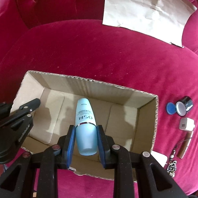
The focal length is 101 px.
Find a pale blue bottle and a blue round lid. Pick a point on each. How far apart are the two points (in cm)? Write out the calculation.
Pale blue bottle: at (85, 119), depth ≈ 11.4 cm
Blue round lid: at (171, 108), depth ≈ 16.1 cm
Gap across the image ≈ 18.7 cm
Depth gap = 16.1 - 11.4 = 4.7 cm
Distance = √(gap across the image² + depth gap²) = √(18.7² + 4.7²) = 19.3 cm
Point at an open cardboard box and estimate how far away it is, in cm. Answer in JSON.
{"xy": [155, 119], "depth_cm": 10.4}
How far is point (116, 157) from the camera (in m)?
0.068
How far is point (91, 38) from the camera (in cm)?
23.5
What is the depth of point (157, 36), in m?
0.214
